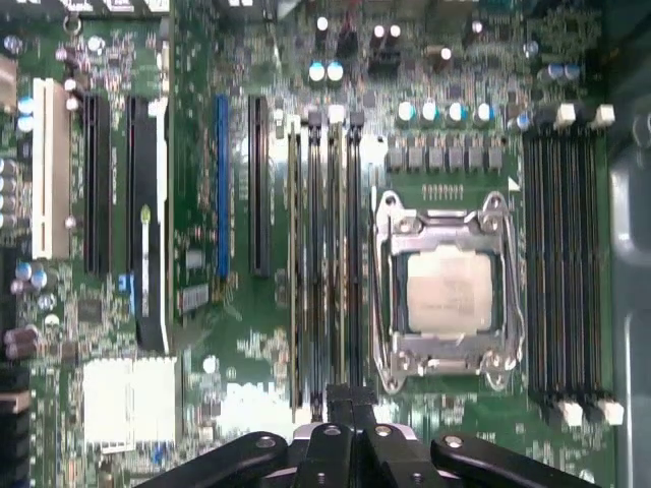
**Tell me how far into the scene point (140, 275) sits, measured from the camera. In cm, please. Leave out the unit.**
13.7

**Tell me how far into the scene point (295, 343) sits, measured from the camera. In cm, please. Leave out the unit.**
20.3

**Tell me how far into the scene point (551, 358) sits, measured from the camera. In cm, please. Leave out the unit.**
20.6

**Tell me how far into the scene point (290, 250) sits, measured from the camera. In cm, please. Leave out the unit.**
20.5

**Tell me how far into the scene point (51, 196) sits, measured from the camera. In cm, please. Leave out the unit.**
19.0

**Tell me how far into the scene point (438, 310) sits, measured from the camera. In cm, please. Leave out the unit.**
20.2

